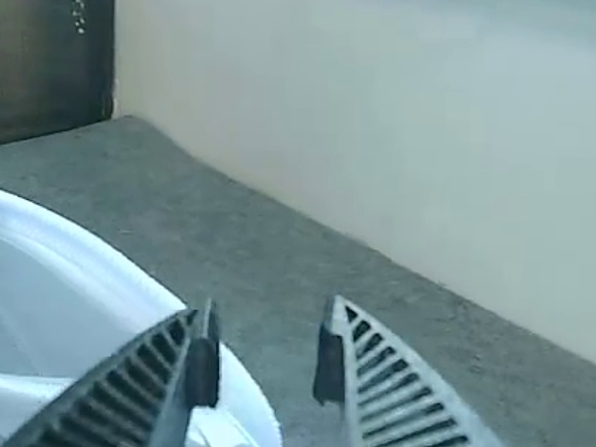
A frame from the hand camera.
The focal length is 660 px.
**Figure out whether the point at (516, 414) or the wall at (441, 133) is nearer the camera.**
The point at (516, 414).

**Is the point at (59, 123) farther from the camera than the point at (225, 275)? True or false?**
True.

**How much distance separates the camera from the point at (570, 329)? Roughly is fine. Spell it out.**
Four hundred sixty-nine millimetres.

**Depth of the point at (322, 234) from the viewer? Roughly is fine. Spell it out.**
Five hundred sixty-nine millimetres.

